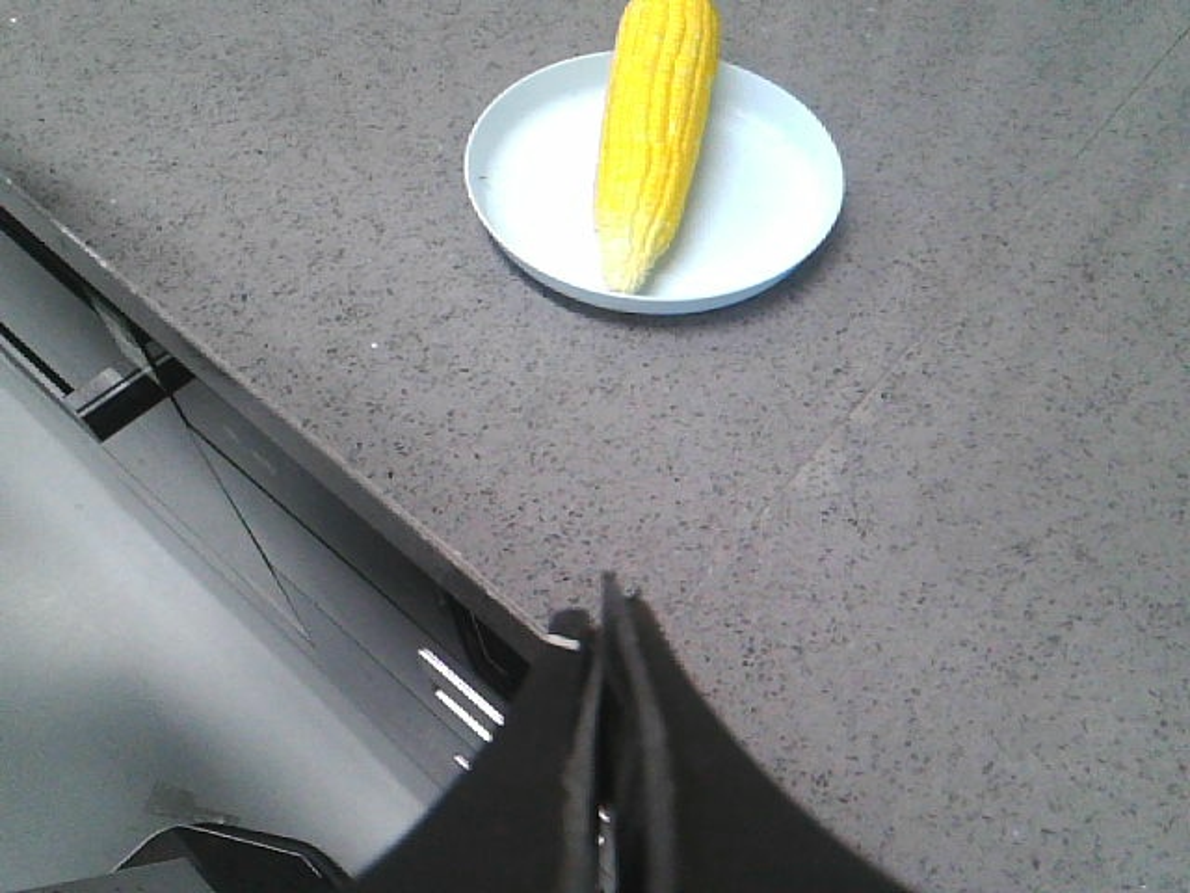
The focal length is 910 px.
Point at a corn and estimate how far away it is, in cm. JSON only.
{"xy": [666, 38], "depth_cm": 44.3}
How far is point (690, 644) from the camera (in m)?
0.328
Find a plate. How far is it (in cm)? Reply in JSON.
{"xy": [766, 194], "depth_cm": 46.3}
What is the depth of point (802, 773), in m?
0.303
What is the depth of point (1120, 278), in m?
0.439
